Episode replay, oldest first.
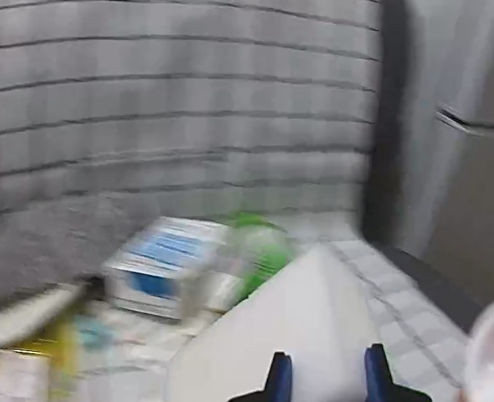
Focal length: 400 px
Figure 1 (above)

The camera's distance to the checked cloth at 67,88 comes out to 33 cm.
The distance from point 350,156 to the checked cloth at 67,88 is 32 cm.
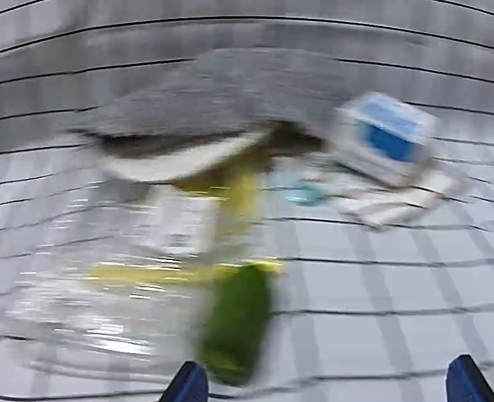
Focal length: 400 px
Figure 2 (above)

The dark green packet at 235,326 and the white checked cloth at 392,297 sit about 9 cm from each other.
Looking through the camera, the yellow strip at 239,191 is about 27 cm away.
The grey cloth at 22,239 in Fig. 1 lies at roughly 31 cm from the camera.
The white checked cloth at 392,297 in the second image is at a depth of 20 cm.
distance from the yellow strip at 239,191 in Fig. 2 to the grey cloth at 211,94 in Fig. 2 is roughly 8 cm
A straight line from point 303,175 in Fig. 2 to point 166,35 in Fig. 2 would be 17 cm long.
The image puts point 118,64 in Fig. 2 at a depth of 32 cm.
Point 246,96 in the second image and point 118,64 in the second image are 12 cm apart.
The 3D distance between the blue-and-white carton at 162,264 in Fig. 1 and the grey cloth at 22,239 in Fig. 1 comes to 13 cm.
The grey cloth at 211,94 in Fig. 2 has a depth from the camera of 29 cm.
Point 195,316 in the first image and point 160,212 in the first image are 13 cm apart.
